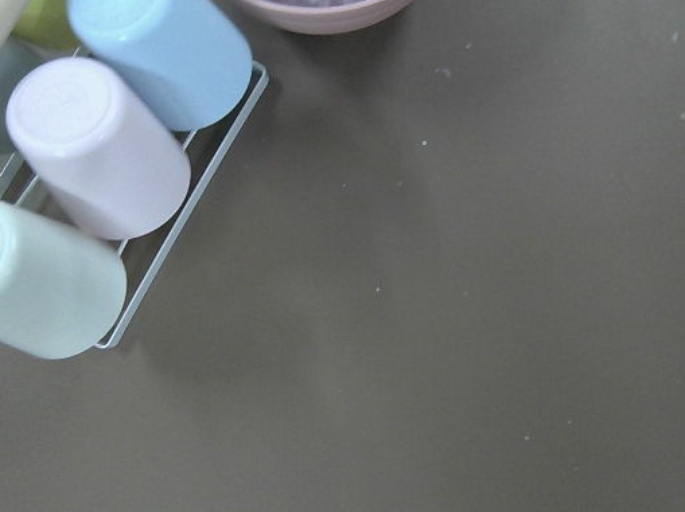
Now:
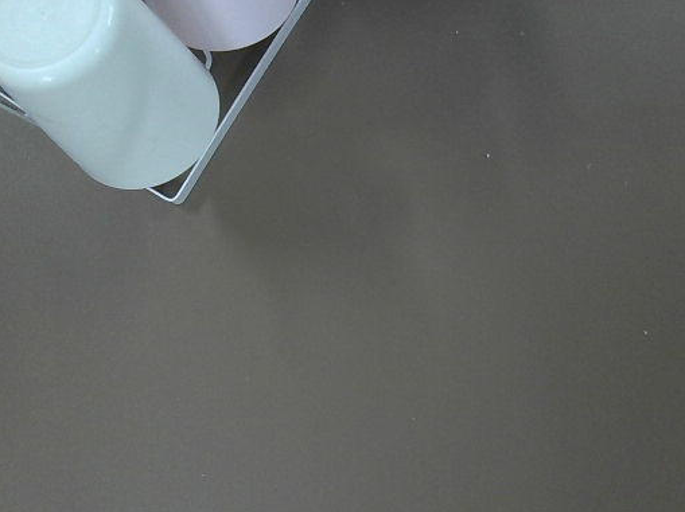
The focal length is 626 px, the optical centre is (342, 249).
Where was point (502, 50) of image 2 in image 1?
[383, 198]
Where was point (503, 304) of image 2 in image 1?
[398, 420]
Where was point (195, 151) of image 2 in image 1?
[106, 325]
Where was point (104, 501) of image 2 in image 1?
out of view
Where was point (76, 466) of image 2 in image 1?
out of view
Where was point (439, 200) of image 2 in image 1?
[337, 331]
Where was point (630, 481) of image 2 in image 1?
out of view
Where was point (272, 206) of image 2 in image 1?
[193, 346]
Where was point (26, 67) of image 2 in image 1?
out of view
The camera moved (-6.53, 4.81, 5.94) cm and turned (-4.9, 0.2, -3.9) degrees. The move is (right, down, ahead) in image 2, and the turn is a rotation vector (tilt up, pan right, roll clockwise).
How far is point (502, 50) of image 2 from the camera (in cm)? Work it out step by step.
In image 1: (383, 198)
Lens distortion: small
Without the rotation = (383, 198) rotated by (4.9, -0.2, 3.9) degrees = (386, 147)
Disparity in x = 386 - 502 = -116 px
Pixels from centre = 386 - 342 = 44 px
Depth = (focal length × move right - pixels from centre × move ahead) / disparity = (626 × (-6.53) - 44 × 5.94) / (-116) = (-4087.78 - 261.36) / (-116) = -4349.14 / (-116) = 37.5 cm
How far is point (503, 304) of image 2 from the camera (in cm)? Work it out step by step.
In image 1: (398, 420)
Lens distortion: small
Without the rotation = (398, 420) rotated by (4.9, -0.2, 3.9) degrees = (385, 367)
Disparity in x = 385 - 503 = -118 px
Pixels from centre = 385 - 342 = 43 px
Depth = (focal length × move right - pixels from centre × move ahead) / disparity = (626 × (-6.53) - 43 × 5.94) / (-118) = (-4087.78 - 255.42) / (-118) = -4343.2 / (-118) = 36.8 cm
